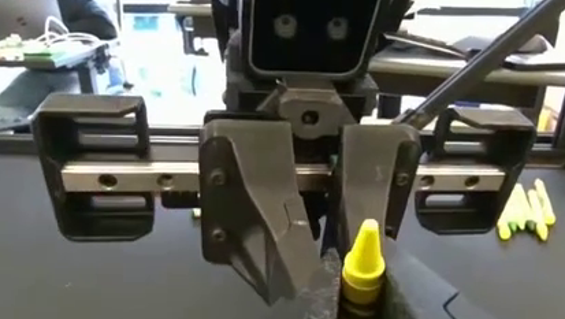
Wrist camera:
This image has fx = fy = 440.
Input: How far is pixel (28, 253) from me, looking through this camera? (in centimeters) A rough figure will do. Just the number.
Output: 35
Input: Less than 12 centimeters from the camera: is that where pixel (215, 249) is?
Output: no
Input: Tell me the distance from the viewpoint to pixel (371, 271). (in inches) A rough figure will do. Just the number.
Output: 3
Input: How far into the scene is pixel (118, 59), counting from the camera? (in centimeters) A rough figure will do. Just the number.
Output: 222
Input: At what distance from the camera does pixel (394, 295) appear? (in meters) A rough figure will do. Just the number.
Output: 0.08
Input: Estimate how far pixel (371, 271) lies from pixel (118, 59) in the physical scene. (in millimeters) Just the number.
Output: 2335
